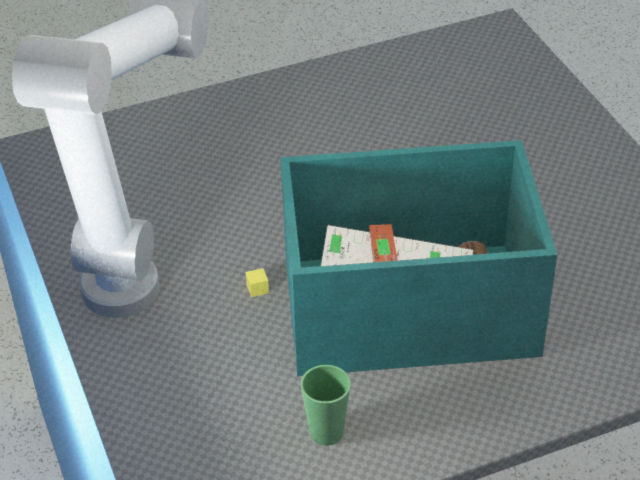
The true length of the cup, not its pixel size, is 0.12 m.
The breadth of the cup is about 0.06 m.
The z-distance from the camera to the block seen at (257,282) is 2.14 m.
